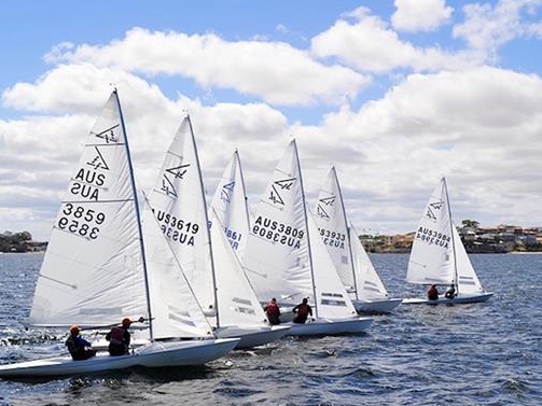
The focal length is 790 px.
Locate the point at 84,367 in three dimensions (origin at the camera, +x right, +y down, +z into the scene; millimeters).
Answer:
(-5341, 4736, 23400)

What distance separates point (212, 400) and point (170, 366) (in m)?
3.56

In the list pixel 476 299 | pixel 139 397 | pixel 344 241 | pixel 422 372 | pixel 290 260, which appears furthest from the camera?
pixel 476 299

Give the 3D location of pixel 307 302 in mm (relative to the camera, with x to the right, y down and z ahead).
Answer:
(1577, 4239, 34025)

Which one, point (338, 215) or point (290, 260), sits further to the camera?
point (338, 215)

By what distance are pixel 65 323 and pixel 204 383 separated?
182 inches

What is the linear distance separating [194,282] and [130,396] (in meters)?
8.88

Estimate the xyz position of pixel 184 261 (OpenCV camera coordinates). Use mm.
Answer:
(-3217, 2179, 30130)

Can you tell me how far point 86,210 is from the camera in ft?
79.9

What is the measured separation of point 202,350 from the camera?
24511 millimetres

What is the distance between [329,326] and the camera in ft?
109

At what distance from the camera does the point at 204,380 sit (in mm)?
24011

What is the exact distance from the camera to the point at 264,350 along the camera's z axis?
30.0 metres

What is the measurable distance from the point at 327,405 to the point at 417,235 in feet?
93.9

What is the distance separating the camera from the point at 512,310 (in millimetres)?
47191

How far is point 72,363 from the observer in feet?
76.7

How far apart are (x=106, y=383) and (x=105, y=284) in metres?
3.06

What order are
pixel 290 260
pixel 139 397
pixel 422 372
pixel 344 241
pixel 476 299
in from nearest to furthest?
pixel 139 397 < pixel 422 372 < pixel 290 260 < pixel 344 241 < pixel 476 299

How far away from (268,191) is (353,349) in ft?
27.2

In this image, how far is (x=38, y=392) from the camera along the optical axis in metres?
22.3

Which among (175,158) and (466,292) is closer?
(175,158)

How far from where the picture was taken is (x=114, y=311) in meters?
24.7

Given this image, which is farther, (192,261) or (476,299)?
(476,299)
